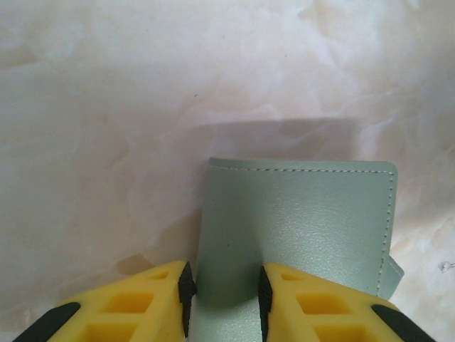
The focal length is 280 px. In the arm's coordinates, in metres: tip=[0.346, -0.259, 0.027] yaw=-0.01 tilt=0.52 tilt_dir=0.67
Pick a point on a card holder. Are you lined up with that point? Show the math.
Card holder: pixel (298, 221)
Going straight down, the gripper lands at: (225, 275)
Error right in the picture ≈ 0.022 m
Error up in the picture ≈ 0.019 m
Picture right, in the arm's axes = (cos(yaw), sin(yaw)) = (cos(-0.01), sin(-0.01)) = (1.000, -0.010)
Picture up, in the arm's axes = (-sin(yaw), cos(yaw)) = (0.010, 1.000)
Move = error right * picture right + error up * picture up = 0.022 * (1.000, -0.010) + 0.019 * (0.010, 1.000) = (0.022, 0.019) m
Target = tip + move = (0.346, -0.259) + (0.022, 0.019) = (0.368, -0.240) m
Distance to move = sqrt(0.022^2 + 0.019^2) = 0.029 m
Lined up (within 0.02 m)? 0.029 >= 0.02, so no
